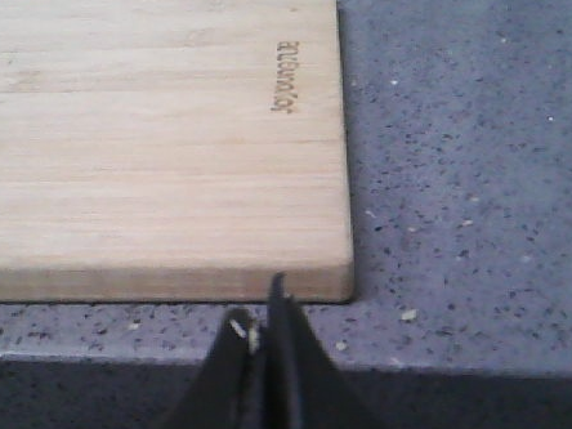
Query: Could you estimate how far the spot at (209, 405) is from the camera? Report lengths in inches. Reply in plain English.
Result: 3.2 in from the camera.
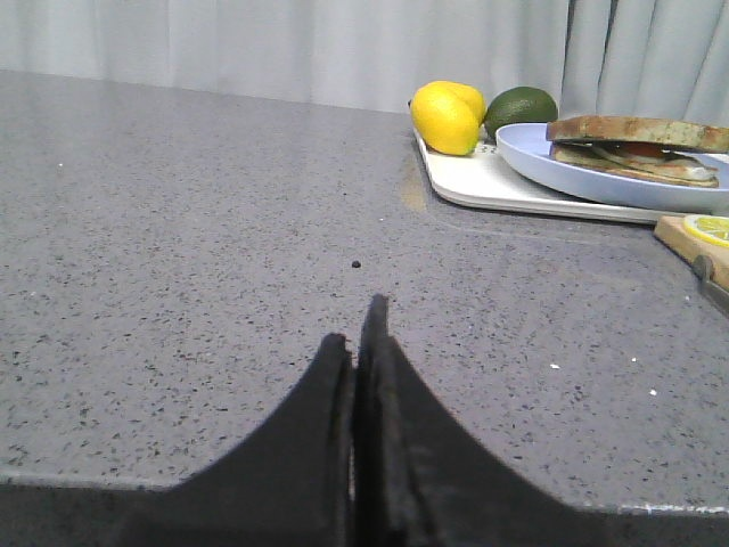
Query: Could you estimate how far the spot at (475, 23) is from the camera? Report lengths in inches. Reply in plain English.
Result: 28.5 in from the camera.
